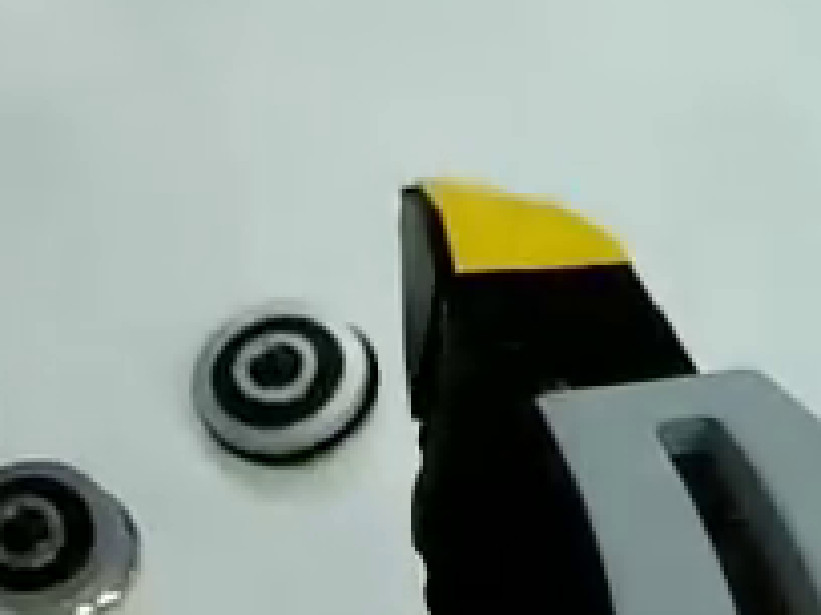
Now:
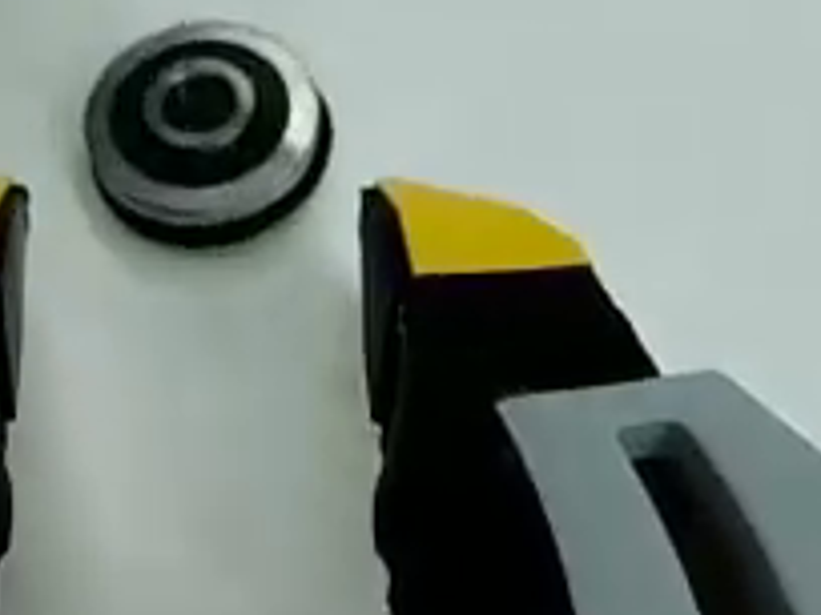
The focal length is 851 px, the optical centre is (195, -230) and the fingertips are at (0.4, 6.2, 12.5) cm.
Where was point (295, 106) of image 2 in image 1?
[348, 358]
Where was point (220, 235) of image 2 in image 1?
[301, 455]
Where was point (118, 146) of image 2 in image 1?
[218, 400]
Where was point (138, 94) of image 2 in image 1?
[230, 362]
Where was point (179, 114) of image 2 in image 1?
[262, 375]
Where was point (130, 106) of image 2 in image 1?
[225, 371]
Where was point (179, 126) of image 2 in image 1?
[263, 384]
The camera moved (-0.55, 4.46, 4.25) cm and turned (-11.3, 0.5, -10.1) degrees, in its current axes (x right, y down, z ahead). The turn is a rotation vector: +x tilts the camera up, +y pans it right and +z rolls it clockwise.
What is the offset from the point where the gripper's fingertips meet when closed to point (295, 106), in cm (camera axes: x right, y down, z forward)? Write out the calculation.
Match in image 1: (348, 358)
Lens distortion: large, but it has little effect on this depth
Without the rotation = (348, 358) rotated by (11.3, -0.5, 10.1) degrees = (244, 152)
Disparity in x = 244 - 295 = -51 px
Pixels from centre = 244 - 195 = 49 px
Depth = (focal length * move right - pixels from centre * move ahead) / disparity = (851 * (-0.55) - 49 * 4.25) / (-51) = (-468.05 - 208.25) / (-51) = -676.3 / (-51) = 13.3 cm
Right of the camera ≈ 1.7 cm
Down from the camera ≈ 5.6 cm
From the fingertips = (right, down, depth) - fingertips = (1.7, 5.6, 13.3) - (0.4, 6.2, 12.5) = (1.3, -0.6, 0.8) cm
Between the fingers? maybe
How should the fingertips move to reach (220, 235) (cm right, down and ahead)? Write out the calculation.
Match in image 1: (301, 455)
Lens distortion: too large to triangulate
Depth ≈ 12.6 cm
Right of the camera ≈ 0.4 cm
Down from the camera ≈ 7.7 cm
From the fingertips = (right, down, depth) - fingertips = (0.4, 7.7, 12.6) - (0.4, 6.2, 12.5) = (0.0, 1.5, 0.1) cm
Between the fingers? maybe
